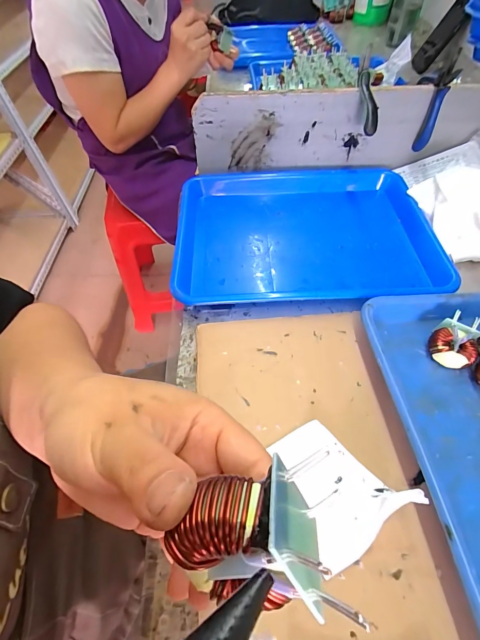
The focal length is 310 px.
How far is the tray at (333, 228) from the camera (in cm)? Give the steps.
Edge pixels: (170, 276), (455, 267)
Real span across the view ≈ 39.1 cm
Apparent span = √((455 − 170)² + (276 − 267)²) = 285 px
Distance from the camera = focal length × real span ÷ apparent span = 310 × 39.1 ÷ 285 = 42.5 cm
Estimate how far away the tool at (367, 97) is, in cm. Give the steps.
Edge pixels: (368, 46), (368, 136)
Real span across the view ≈ 11.9 cm
Apparent span = 136 − 46 = 90 px
Distance from the camera = focal length × real span ÷ apparent span = 310 × 11.9 ÷ 90 = 41.0 cm
